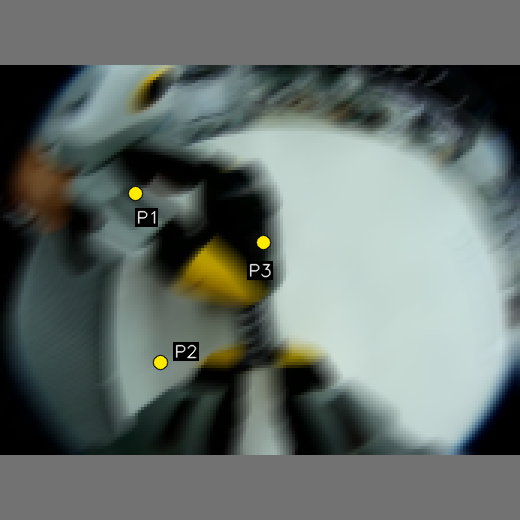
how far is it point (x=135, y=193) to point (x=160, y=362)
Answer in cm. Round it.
14 centimetres
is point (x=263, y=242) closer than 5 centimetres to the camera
no
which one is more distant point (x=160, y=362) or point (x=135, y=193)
point (x=160, y=362)
